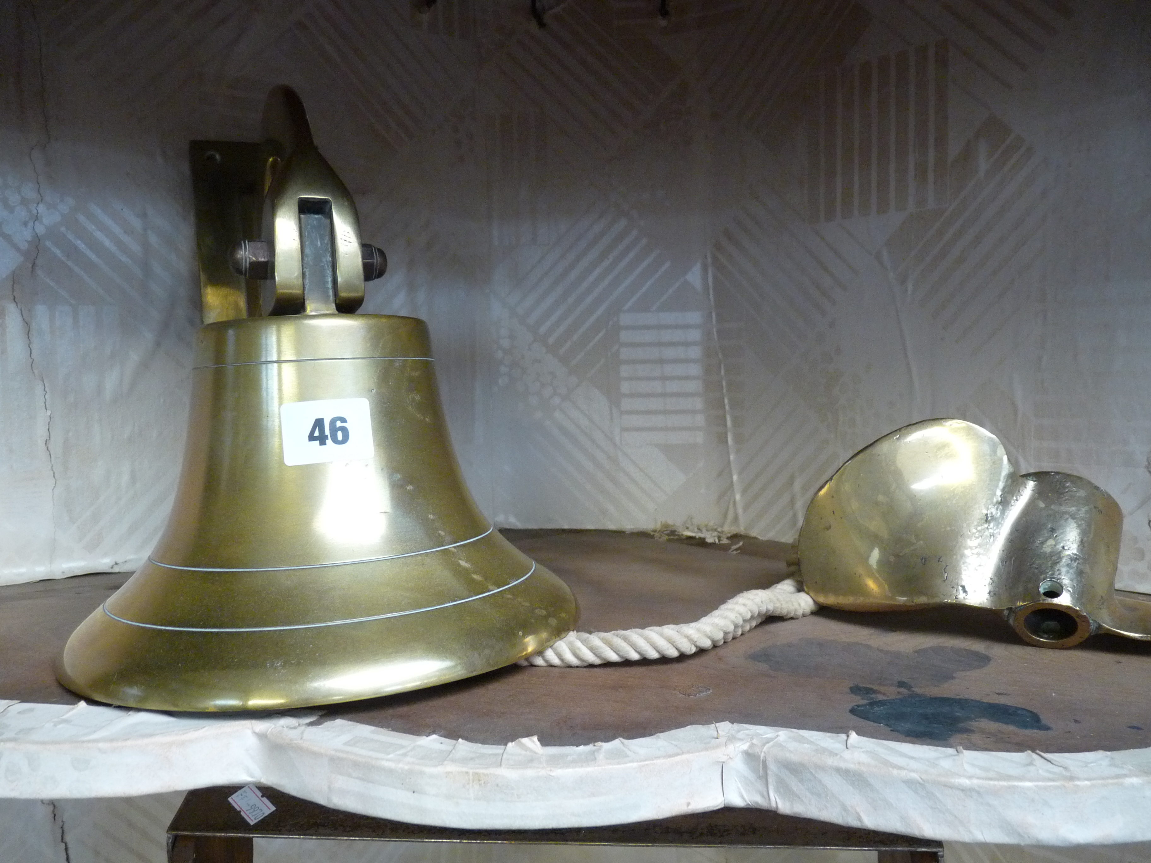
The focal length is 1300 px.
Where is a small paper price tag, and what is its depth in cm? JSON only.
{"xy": [326, 431], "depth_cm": 60.3}
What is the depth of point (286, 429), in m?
0.600
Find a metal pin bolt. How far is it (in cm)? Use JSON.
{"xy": [262, 261], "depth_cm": 61.2}
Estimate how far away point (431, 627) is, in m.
0.569
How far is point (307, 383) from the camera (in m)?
0.599
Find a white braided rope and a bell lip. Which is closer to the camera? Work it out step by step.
White braided rope: pixel (678, 633), depth ≈ 62.2 cm
Bell lip: pixel (306, 688), depth ≈ 53.5 cm
Compare the depths: 53.5 < 62.2
Closer: bell lip
